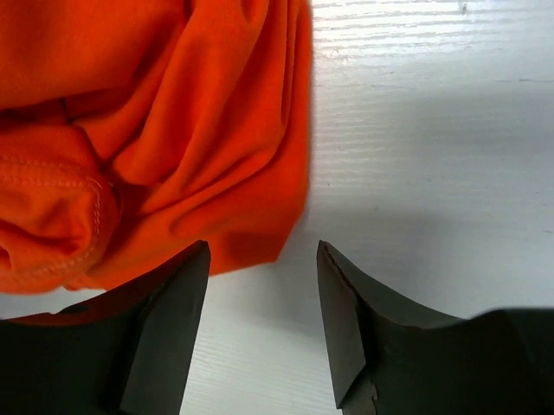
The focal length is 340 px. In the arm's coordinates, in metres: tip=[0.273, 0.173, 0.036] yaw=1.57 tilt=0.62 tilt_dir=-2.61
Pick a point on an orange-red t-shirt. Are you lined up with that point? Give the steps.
Orange-red t-shirt: at (174, 130)
Where the gripper would land if lowered vertically: (273, 238)
Gap right in the picture ~ -0.030 m
Gap up in the picture ~ 0.052 m
Picture right, in the arm's axes = (cos(yaw), sin(yaw)) = (cos(1.57), sin(1.57)) = (0.001, 1.000)
Picture up, in the arm's axes = (-sin(yaw), cos(yaw)) = (-1.000, 0.001)
Move = gap right * picture right + gap up * picture up = -0.030 * (0.001, 1.000) + 0.052 * (-1.000, 0.001) = (-0.052, -0.030) m
Goal = tip + move = (0.273, 0.173) + (-0.052, -0.030) = (0.221, 0.143) m
Distance to move = sqrt((-0.052)**2 + (-0.030)**2) = 0.060 m
Lined up (within 0.02 m)? 0.060 >= 0.02, so no
